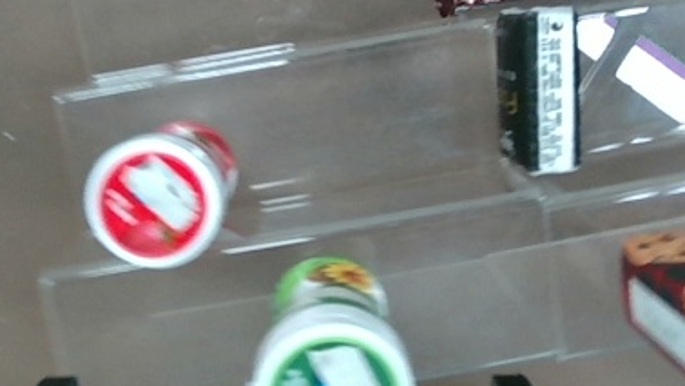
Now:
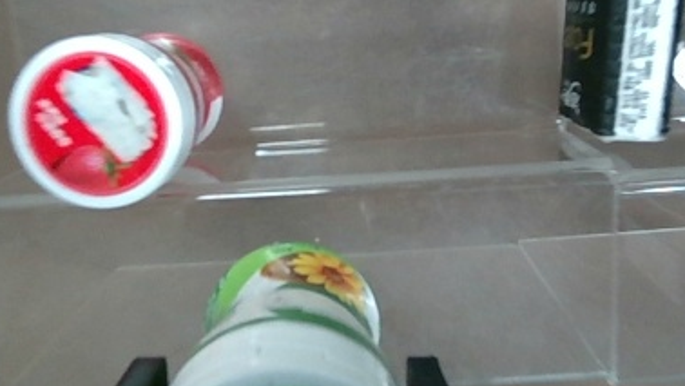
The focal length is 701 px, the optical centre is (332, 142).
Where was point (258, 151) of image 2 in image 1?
[265, 207]
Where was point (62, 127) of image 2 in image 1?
[128, 211]
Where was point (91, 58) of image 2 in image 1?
[145, 156]
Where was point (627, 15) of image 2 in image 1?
[538, 81]
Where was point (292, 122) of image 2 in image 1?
[288, 178]
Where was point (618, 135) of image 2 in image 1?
[543, 169]
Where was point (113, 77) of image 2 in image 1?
[162, 168]
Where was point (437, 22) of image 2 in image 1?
[399, 84]
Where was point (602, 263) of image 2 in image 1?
[543, 268]
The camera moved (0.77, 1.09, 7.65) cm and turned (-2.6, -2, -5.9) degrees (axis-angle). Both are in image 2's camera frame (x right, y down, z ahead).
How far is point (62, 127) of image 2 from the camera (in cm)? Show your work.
Match in image 1: (128, 211)
Lens distortion: small
Corrected for the turn = (128, 211) rotated by (2.6, 2, 5.9) degrees = (150, 159)
Disparity in x = 150 − 62 = 88 px
Pixels from centre = 150 − 332 = -182 px
Depth = (focal length × move right − pixels from centre × move ahead) ÷ disparity = (701 × 0.77 − (-182) × 7.65) ÷ 88 = (539.77 − (-1392.3)) ÷ 88 = 1932.07 ÷ 88 = 22.0 cm
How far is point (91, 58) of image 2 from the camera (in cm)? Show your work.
Match in image 1: (145, 156)
Lens distortion: small
Corrected for the turn = (145, 156) rotated by (2.6, 2, 5.9) degrees = (172, 106)
Disparity in x = 172 − 91 = 81 px
Pixels from centre = 172 − 332 = -160 px
Depth = (focal length × move right − pixels from centre × move ahead) ÷ disparity = (701 × 0.77 − (-160) × 7.65) ÷ 81 = (539.77 − (-1224)) ÷ 81 = 1763.77 ÷ 81 = 21.8 cm
